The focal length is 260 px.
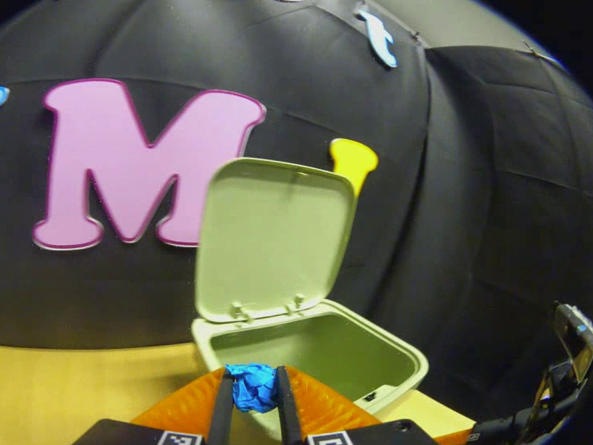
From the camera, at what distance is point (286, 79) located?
388 millimetres

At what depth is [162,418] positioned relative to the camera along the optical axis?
2.28 inches

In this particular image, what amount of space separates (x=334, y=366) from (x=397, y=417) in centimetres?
23.7

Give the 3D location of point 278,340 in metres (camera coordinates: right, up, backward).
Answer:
(-0.020, -0.179, -0.311)

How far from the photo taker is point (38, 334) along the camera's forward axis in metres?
0.259

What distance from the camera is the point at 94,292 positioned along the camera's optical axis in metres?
0.324

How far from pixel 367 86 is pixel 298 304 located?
50.2 centimetres

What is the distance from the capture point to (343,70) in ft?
1.409

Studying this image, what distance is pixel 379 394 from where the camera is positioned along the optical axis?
0.524 feet

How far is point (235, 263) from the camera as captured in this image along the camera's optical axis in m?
0.246

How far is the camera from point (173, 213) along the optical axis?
1.209 feet

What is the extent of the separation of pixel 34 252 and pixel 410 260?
84.3cm

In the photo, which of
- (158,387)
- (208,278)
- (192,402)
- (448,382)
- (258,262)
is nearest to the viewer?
(192,402)

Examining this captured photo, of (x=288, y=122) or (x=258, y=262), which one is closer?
(x=258, y=262)

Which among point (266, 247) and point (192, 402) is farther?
point (266, 247)

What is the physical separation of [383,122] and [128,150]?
512mm

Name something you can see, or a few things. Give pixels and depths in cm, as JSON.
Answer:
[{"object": "bin", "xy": [314, 352], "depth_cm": 33.5}, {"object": "lid", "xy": [274, 236], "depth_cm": 26.3}, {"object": "blue crumpled paper", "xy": [254, 386], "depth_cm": 10.3}]

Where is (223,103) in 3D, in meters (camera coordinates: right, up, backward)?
(-0.105, 0.221, -0.361)
